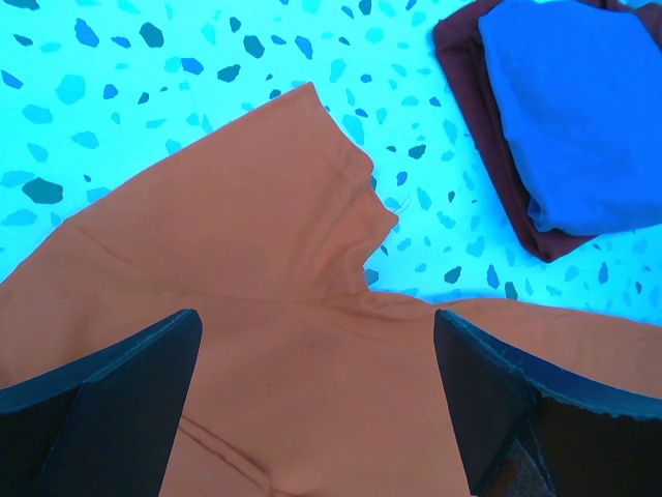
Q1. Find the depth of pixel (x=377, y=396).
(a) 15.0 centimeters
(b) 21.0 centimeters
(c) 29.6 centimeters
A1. c

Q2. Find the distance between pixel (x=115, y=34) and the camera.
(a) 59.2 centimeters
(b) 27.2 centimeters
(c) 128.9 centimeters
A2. b

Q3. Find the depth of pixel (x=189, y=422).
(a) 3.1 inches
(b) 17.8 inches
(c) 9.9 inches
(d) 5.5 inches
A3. c

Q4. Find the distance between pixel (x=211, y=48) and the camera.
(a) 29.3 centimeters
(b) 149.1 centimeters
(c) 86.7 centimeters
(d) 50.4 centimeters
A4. a

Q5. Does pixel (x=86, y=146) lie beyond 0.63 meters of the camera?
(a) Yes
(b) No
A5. b

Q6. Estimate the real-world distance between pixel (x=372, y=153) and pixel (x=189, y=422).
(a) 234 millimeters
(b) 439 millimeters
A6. a

